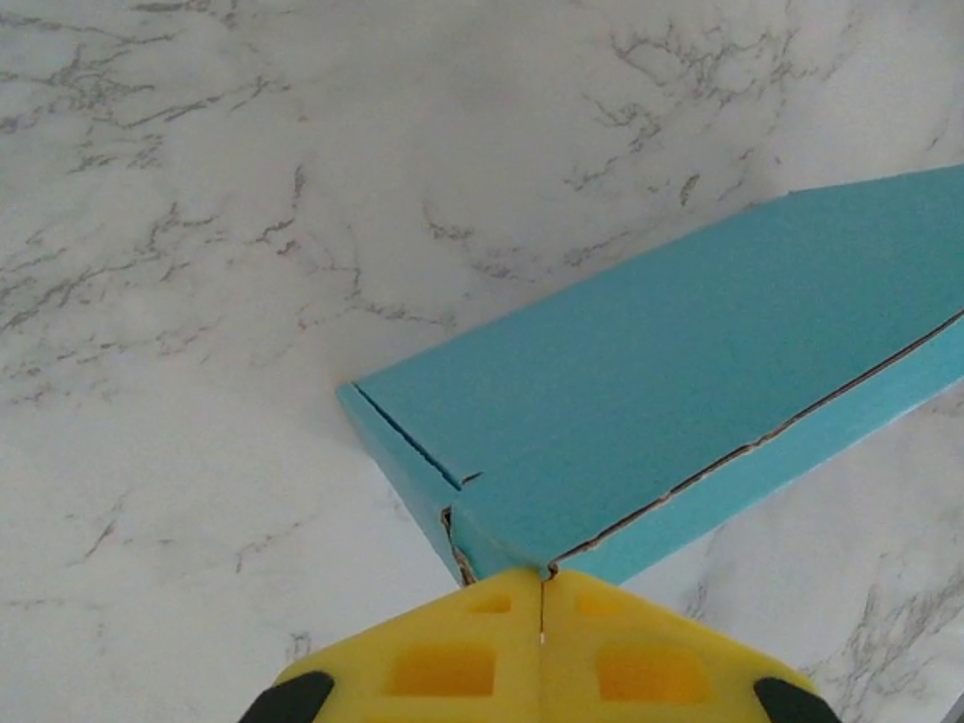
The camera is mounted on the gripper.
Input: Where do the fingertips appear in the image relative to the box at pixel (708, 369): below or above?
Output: In the image, the fingertips are below the box at pixel (708, 369).
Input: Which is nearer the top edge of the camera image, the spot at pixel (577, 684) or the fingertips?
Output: The fingertips are nearer the top of the camera image than the spot at pixel (577, 684).
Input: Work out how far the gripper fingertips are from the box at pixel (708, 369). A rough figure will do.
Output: Something like 7 centimetres.
